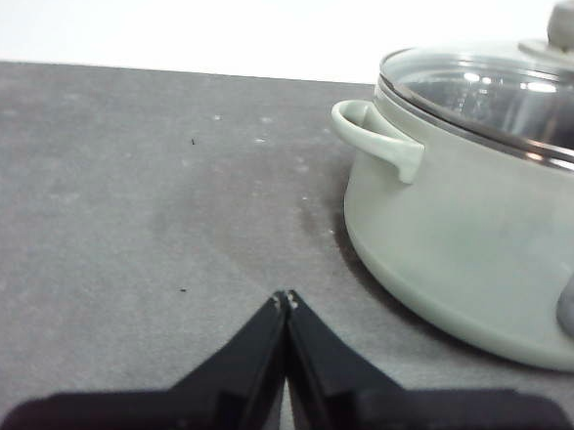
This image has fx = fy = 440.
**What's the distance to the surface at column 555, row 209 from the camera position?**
20.9 centimeters.

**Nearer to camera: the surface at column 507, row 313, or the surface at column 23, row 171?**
The surface at column 507, row 313.

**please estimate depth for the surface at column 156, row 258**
32.3 centimeters.

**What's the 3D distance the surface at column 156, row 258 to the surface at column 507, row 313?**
22.9 centimeters.

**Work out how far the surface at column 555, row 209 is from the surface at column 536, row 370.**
12.2 centimeters.

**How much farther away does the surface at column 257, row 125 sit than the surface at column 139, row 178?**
14.5 centimeters.

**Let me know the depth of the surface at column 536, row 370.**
27.5 centimeters.

